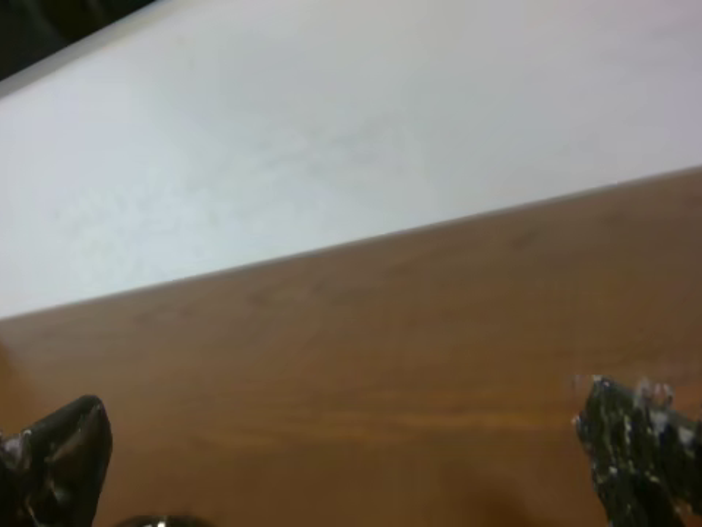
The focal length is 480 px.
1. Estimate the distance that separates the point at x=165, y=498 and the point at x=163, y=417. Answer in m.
0.098
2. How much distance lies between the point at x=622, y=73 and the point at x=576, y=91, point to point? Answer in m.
0.045
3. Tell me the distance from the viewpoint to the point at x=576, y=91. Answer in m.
0.524
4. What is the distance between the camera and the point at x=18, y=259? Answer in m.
0.847
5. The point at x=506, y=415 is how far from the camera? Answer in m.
0.322
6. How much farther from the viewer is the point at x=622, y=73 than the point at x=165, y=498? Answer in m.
0.159
